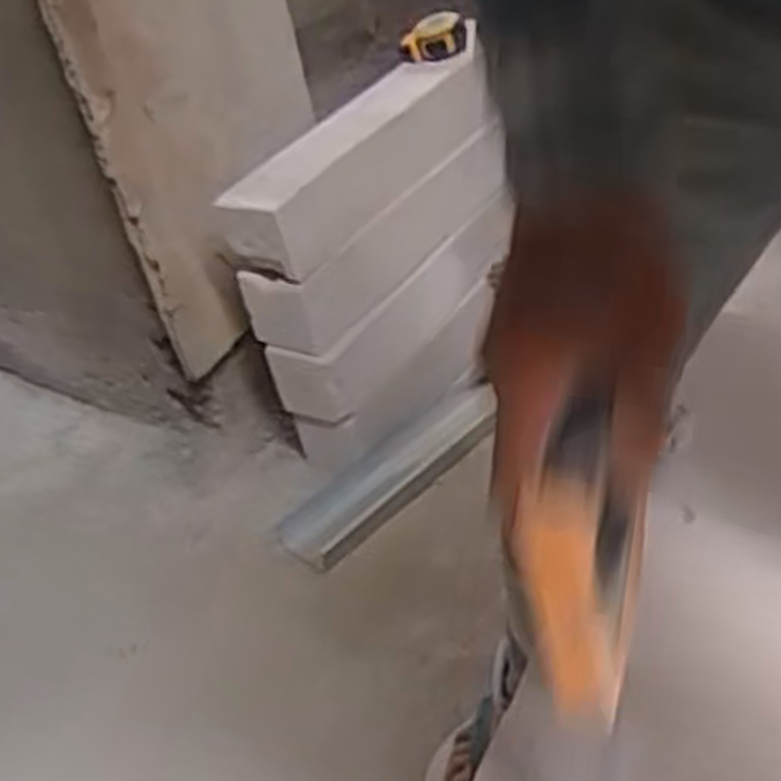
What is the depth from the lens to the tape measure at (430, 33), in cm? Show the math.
Edges: (400, 40), (469, 40)
Real size across the line of sight ~ 9.6 cm
Apparent size = 469 - 400 = 69 px
Focal length ~ 1060 px
Depth = focal length * real size / apparent size = 1060 * 9.6 / 69 = 147.5 cm
